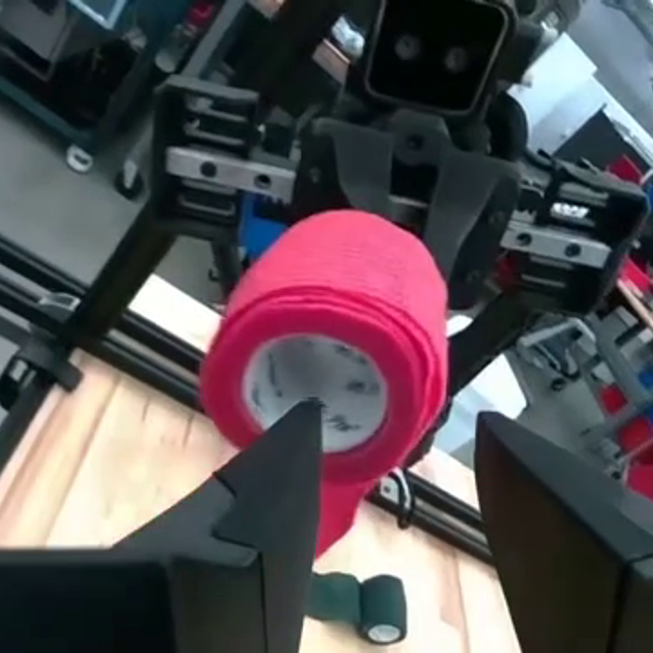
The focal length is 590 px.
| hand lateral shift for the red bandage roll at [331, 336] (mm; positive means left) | +14 |
